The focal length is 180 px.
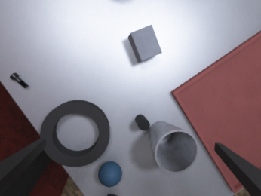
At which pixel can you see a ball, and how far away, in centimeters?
[109,174], 30.7 centimeters

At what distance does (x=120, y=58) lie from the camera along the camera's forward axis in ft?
1.056

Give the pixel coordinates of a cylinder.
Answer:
[142, 122]

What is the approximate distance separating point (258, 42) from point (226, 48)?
0.220ft

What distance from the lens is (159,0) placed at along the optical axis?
0.316 m

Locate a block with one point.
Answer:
(144, 43)

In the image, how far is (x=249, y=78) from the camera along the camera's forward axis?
1.165ft

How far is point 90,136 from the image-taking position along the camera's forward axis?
0.335 m

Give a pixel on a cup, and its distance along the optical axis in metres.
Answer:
(173,147), 0.326 metres

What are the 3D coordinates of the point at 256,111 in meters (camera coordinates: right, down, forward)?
(0.261, 0.027, 0.367)

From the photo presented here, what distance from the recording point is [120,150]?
346 mm

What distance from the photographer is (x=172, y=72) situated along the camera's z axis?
337mm

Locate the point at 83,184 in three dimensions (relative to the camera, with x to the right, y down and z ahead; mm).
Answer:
(-89, 163, 346)

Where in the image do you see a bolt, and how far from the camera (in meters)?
[18,80], 0.298 meters

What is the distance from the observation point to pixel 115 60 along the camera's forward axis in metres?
0.322

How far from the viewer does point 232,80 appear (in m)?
0.351

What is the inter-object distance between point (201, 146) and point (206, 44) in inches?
8.00
